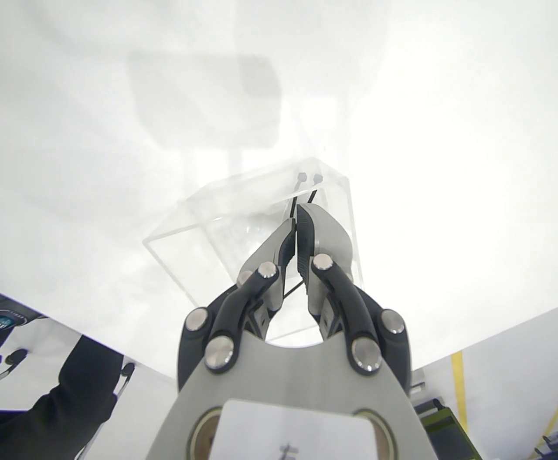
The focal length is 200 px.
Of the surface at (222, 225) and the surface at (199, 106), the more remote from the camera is the surface at (222, 225).
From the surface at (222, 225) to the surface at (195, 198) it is 24 mm.
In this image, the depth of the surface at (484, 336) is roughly 253 mm.
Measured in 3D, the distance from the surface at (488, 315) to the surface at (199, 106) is 353 mm.
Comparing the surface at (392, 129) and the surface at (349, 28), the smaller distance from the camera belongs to the surface at (349, 28).
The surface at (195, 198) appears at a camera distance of 120 mm.
